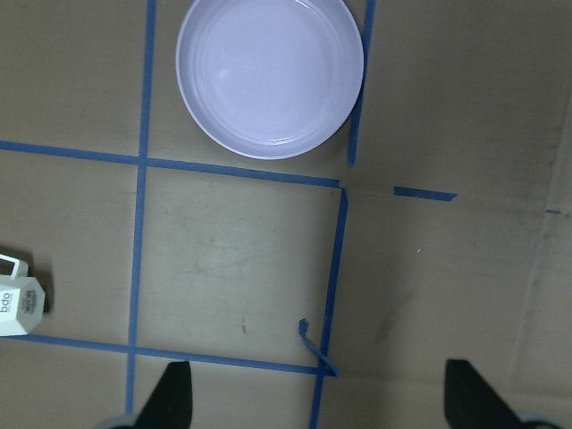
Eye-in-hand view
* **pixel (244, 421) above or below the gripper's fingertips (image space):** Below.
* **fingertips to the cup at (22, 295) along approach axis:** 30 centimeters.
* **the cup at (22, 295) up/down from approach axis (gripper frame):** Down 6 centimeters.
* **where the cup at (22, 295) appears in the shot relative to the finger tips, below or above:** Above.
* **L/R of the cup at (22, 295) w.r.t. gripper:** Left.
